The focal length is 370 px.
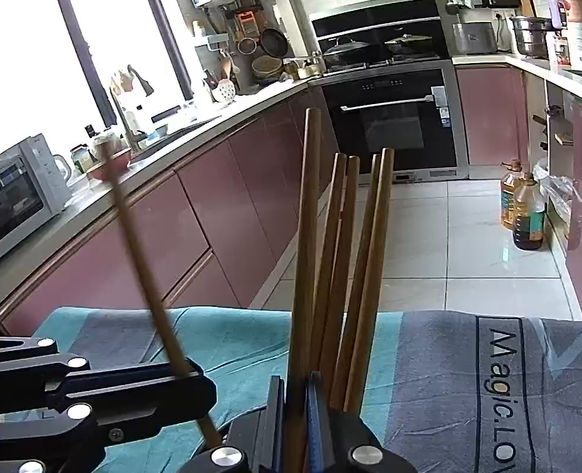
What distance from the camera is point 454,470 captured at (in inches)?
6.77

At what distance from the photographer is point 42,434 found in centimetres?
7.0

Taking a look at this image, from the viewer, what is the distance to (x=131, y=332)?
39.6 centimetres

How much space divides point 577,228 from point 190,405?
1318 millimetres

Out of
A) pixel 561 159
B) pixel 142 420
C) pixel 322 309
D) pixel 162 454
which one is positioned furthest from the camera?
pixel 561 159

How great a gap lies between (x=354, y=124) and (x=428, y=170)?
0.55 metres

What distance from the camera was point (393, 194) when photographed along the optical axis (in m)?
2.22

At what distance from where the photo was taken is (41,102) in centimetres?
128.6

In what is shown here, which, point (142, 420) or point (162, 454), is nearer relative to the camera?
point (142, 420)

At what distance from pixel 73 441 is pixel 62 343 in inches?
18.05

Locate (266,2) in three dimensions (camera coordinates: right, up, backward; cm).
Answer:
(-18.7, 183.9, -242.3)

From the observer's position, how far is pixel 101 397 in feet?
0.32

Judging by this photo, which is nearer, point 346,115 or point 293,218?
point 293,218

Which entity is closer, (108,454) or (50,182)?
(108,454)

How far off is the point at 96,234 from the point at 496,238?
1.62 m

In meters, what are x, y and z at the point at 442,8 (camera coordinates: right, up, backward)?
(1.002, 1.607, -1.994)

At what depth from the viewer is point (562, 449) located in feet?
0.49

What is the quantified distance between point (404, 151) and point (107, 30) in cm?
192.4

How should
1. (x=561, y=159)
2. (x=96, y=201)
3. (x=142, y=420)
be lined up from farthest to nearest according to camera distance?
(x=561, y=159) > (x=96, y=201) > (x=142, y=420)

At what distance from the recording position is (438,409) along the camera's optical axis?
21.1 cm

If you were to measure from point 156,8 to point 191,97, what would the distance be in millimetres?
697

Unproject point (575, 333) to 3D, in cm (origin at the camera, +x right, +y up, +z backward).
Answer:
(22.4, -6.5, -21.6)

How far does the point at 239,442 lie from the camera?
8.1 centimetres
